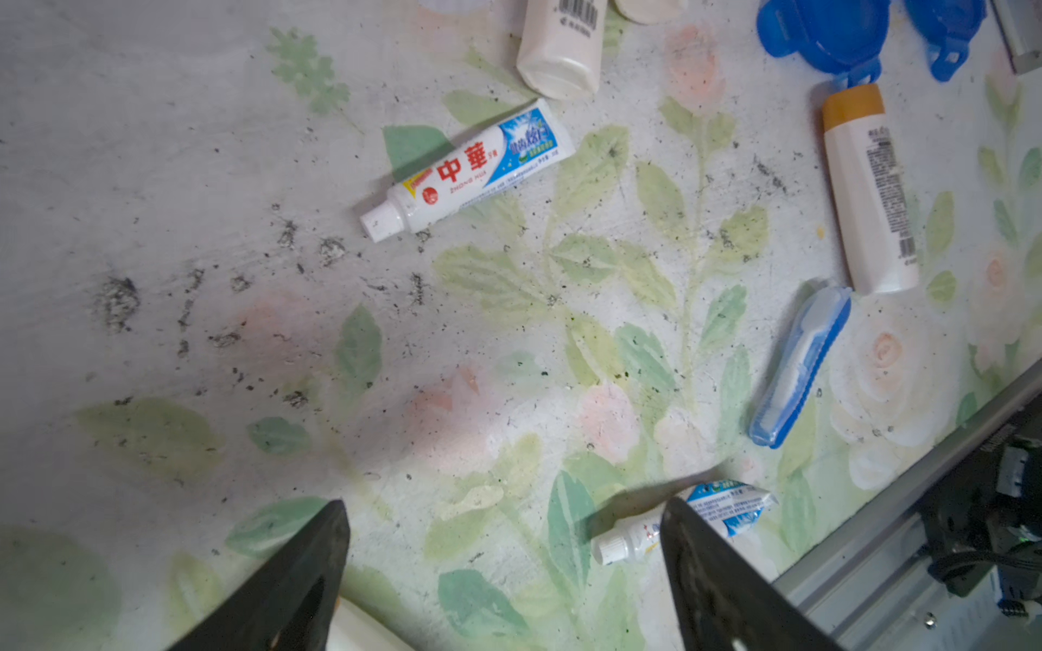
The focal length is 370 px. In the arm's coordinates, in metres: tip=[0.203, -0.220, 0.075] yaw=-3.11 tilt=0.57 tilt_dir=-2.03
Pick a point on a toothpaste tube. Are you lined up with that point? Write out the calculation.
Toothpaste tube: at (526, 143)
Spot straight below the gripper: (465, 443)
Error right in the image ~ 0.026 m
Error up in the image ~ 0.124 m
Image right, in the arm's axes = (cos(yaw), sin(yaw)) = (cos(-3.11), sin(-3.11)) = (-1.000, -0.032)
Image up, in the arm's axes = (-sin(yaw), cos(yaw)) = (0.032, -1.000)
Move = error right * image right + error up * image up = 0.026 * (-1.000, -0.032) + 0.124 * (0.032, -1.000) = (-0.022, -0.125) m
Target = tip + move = (0.203, -0.220) + (-0.022, -0.125) = (0.181, -0.345) m
Distance to move = sqrt((-0.022)**2 + (-0.125)**2) = 0.127 m
Lined up (within 0.02 m)? 0.127 >= 0.02, so no
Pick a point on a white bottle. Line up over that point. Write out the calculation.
White bottle: at (859, 147)
Spot straight below the gripper: (465, 443)
Error right in the image ~ 0.234 m
Error up in the image ~ 0.148 m
Image right, in the arm's axes = (cos(yaw), sin(yaw)) = (cos(-3.11), sin(-3.11)) = (-1.000, -0.032)
Image up, in the arm's axes = (-sin(yaw), cos(yaw)) = (0.032, -1.000)
Move = error right * image right + error up * image up = 0.234 * (-1.000, -0.032) + 0.148 * (0.032, -1.000) = (-0.229, -0.155) m
Target = tip + move = (0.203, -0.220) + (-0.229, -0.155) = (-0.026, -0.375) m
Distance to move = sqrt((-0.229)**2 + (-0.155)**2) = 0.277 m
Lined up before the move (within 0.02 m)? 0.277 >= 0.02, so no
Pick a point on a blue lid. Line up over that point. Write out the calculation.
Blue lid: at (837, 32)
Spot straight below the gripper: (465, 443)
Error right in the image ~ 0.239 m
Error up in the image ~ 0.223 m
Image right, in the arm's axes = (cos(yaw), sin(yaw)) = (cos(-3.11), sin(-3.11)) = (-1.000, -0.032)
Image up, in the arm's axes = (-sin(yaw), cos(yaw)) = (0.032, -1.000)
Move = error right * image right + error up * image up = 0.239 * (-1.000, -0.032) + 0.223 * (0.032, -1.000) = (-0.232, -0.231) m
Target = tip + move = (0.203, -0.220) + (-0.232, -0.231) = (-0.029, -0.451) m
Distance to move = sqrt((-0.232)**2 + (-0.231)**2) = 0.327 m
Lined up before the move (within 0.02 m)? 0.327 >= 0.02, so no
